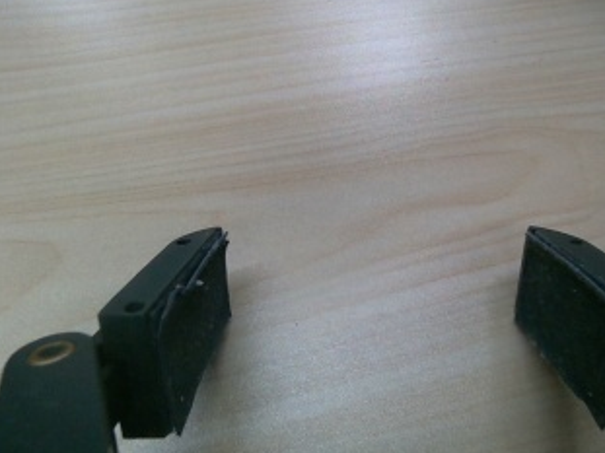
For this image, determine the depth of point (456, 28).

~156mm

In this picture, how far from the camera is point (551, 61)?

~145mm

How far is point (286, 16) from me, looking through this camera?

~165mm

